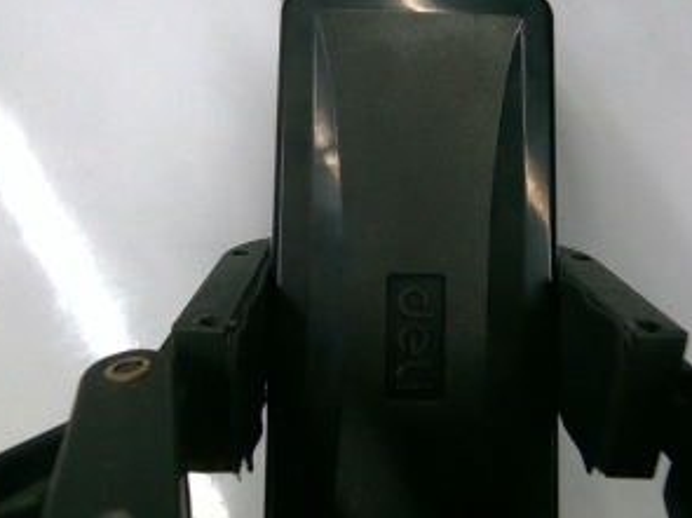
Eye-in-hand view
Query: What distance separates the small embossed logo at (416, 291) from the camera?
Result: Estimated at 0.076 m.
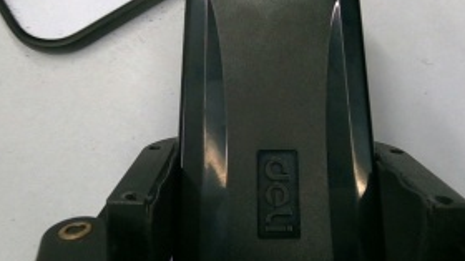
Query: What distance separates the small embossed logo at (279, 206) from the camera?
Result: Estimated at 0.076 m.
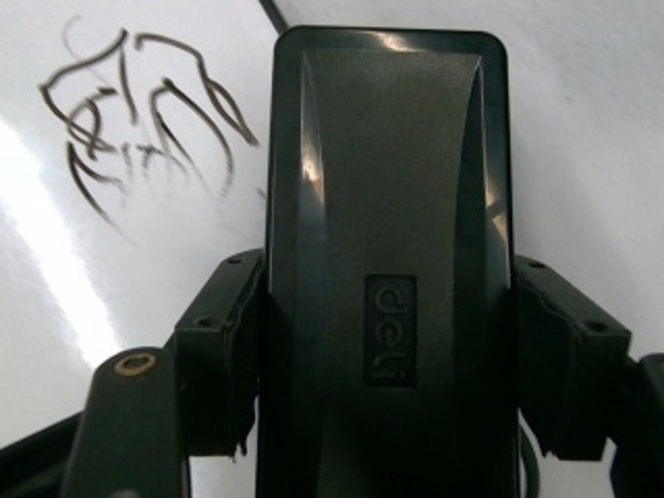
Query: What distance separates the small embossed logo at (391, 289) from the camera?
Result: Estimated at 0.075 m.
